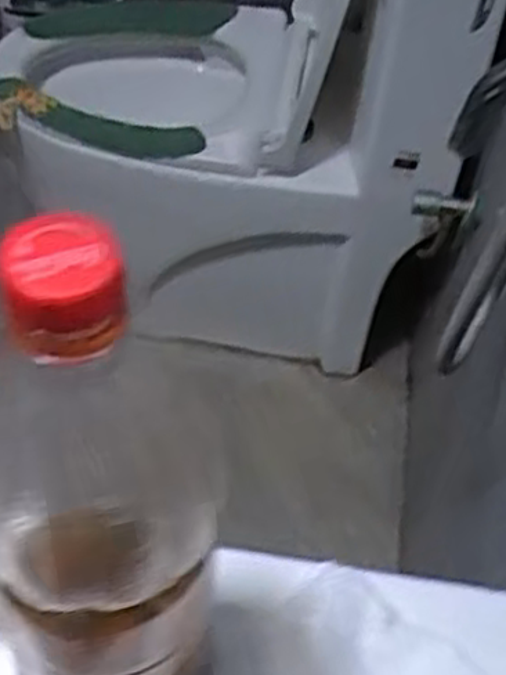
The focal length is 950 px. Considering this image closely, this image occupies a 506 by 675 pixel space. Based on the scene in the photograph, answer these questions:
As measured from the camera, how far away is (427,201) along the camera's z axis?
4.093ft

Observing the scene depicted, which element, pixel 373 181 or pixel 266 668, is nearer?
pixel 266 668

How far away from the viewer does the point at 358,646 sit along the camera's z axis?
448 millimetres

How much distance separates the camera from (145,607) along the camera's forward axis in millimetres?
305

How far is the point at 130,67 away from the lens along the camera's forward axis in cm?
150.6

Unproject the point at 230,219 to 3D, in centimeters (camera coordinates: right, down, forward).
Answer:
(-3.3, -16.6, 135.7)

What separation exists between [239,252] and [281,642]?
100.9cm

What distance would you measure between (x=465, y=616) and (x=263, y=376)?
3.788ft

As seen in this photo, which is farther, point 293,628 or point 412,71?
point 412,71

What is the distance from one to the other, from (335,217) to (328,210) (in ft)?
0.062

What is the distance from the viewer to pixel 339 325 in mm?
1550

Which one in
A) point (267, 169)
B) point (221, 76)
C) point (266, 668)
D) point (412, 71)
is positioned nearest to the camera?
point (266, 668)

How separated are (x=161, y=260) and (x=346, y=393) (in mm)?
400

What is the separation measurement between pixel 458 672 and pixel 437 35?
885mm

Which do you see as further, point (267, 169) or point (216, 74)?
point (216, 74)

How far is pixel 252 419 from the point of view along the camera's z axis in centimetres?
164.6

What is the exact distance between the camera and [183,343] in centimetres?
160.6

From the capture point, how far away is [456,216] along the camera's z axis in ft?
4.218

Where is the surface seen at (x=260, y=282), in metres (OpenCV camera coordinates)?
(0.011, -0.084, 1.481)

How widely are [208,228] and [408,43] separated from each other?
0.379m

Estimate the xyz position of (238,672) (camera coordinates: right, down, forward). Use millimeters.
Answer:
(-7, 160, 443)

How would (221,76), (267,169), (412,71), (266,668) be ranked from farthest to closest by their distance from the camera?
(221,76) > (267,169) > (412,71) > (266,668)

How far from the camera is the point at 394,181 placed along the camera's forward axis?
4.233 ft
